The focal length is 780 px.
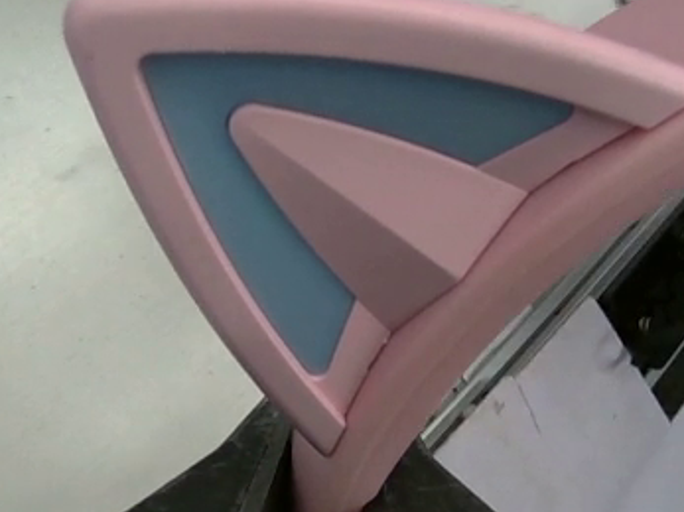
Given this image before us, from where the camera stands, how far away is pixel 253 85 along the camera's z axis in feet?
0.235

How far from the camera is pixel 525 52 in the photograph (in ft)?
0.226

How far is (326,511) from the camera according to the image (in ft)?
0.297

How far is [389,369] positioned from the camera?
0.272ft

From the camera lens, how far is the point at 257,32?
68mm

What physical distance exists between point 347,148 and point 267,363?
1.00 inches

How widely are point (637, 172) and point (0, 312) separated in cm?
35.0

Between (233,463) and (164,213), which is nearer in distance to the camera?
(164,213)

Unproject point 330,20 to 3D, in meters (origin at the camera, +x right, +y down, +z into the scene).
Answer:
(-0.001, -0.020, 0.068)

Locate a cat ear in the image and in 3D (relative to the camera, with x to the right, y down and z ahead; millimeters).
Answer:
(320, 158), at (-2, -9, 74)

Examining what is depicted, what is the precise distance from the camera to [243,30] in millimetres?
68

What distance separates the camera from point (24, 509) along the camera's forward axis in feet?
1.156

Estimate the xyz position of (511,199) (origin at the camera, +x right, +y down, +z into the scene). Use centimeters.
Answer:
(1.6, -0.5, 7.5)

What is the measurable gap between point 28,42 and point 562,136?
1.237 ft

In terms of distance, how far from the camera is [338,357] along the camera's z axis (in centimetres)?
8.5

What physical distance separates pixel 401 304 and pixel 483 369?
411 mm

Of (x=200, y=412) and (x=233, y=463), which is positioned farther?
(x=200, y=412)

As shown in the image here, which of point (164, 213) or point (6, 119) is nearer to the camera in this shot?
point (164, 213)
